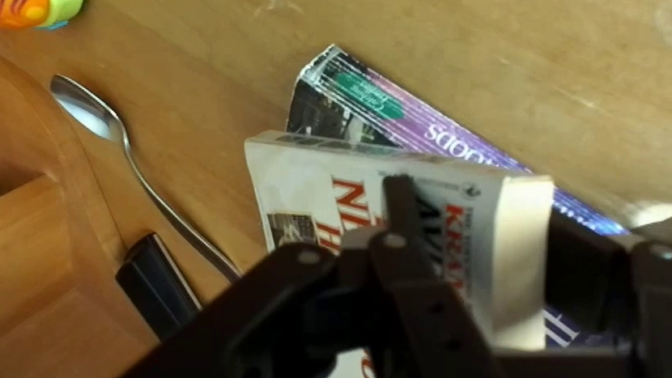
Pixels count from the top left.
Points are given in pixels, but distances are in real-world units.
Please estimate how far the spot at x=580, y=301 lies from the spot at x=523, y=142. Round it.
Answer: 6 inches
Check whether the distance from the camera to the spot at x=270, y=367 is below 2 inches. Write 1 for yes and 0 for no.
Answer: 0
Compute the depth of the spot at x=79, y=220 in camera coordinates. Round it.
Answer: 20 inches
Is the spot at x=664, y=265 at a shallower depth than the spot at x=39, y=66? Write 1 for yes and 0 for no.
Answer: 1
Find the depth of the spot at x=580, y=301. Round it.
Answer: 4 inches
